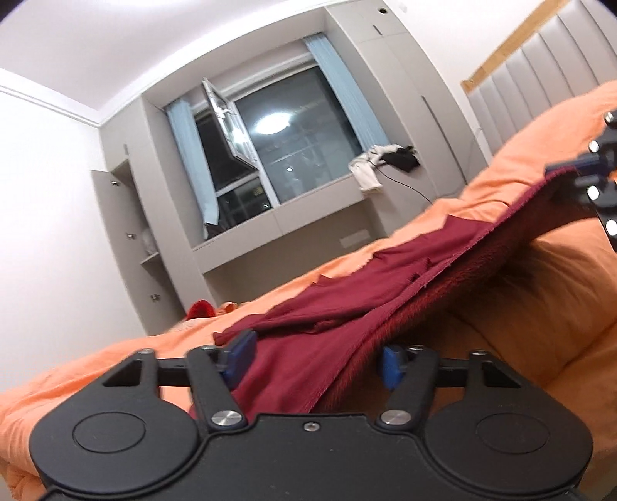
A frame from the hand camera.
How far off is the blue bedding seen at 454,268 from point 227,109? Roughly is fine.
not in view
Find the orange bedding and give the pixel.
540,292
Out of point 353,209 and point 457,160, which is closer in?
point 457,160
